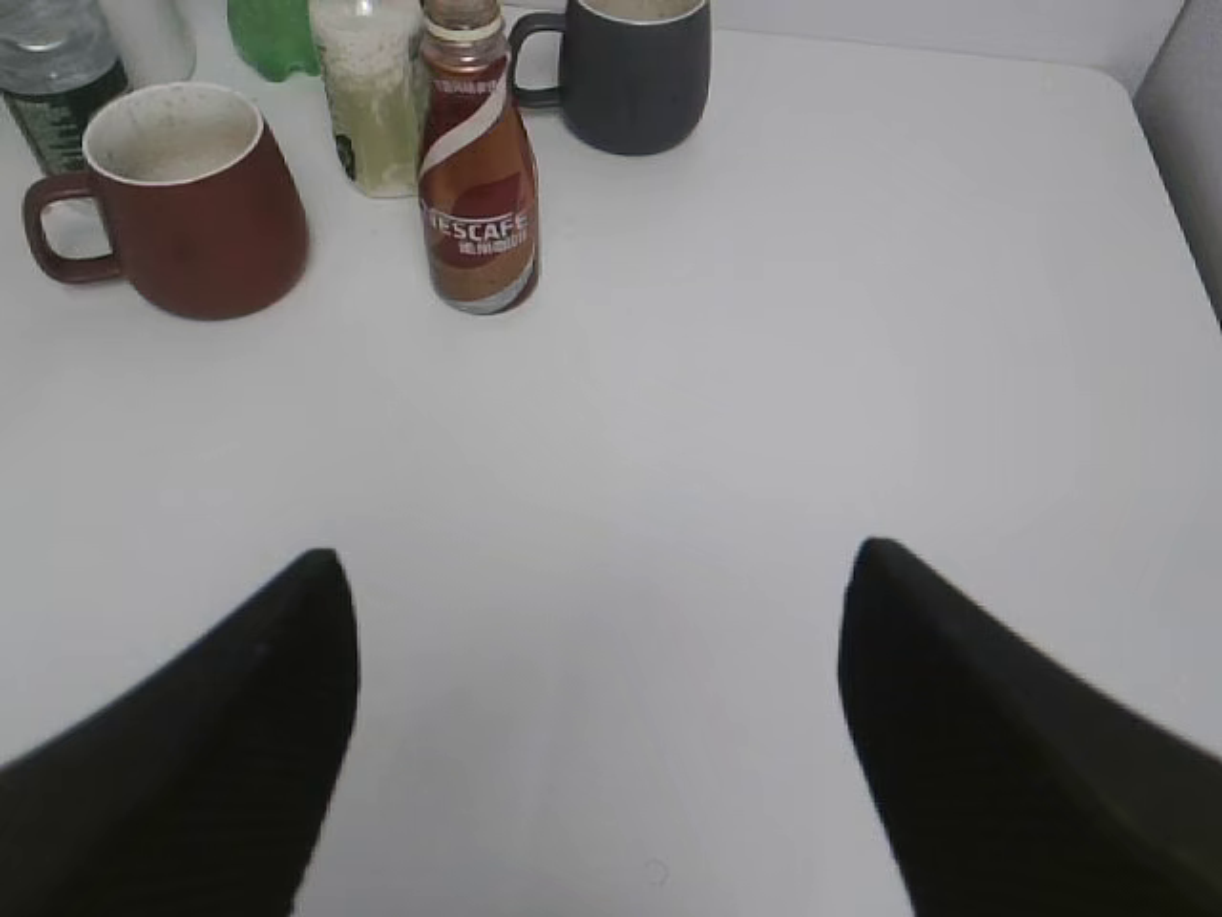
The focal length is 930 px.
Query: The bottle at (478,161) stays put; if you carried the cup there, would you move it right or left across the image?
Result: right
Query: Is a finger opening of 8 cm too small for the cup?
Result: yes
